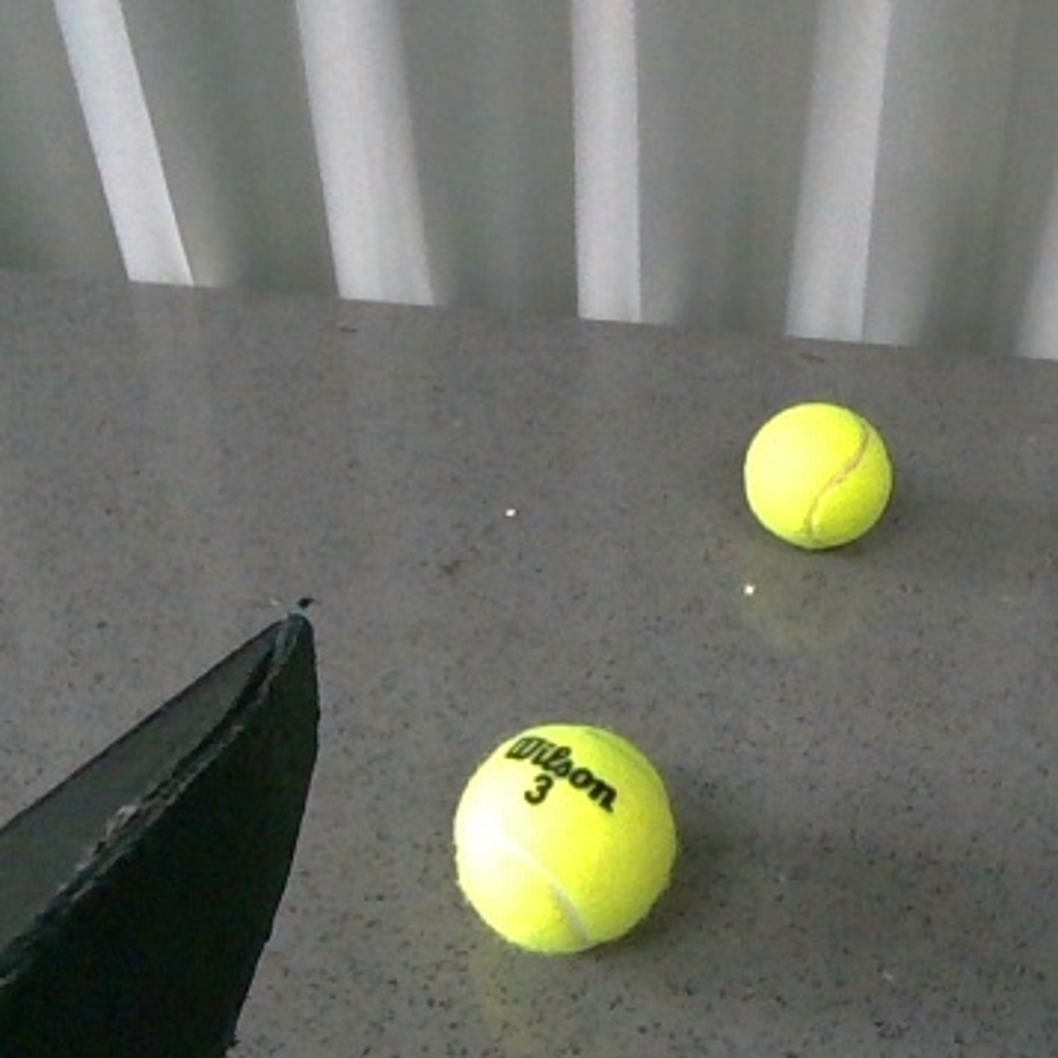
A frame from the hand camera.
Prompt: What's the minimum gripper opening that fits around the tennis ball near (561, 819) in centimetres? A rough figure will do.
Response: 7 cm

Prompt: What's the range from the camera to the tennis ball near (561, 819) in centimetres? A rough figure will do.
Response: 35 cm

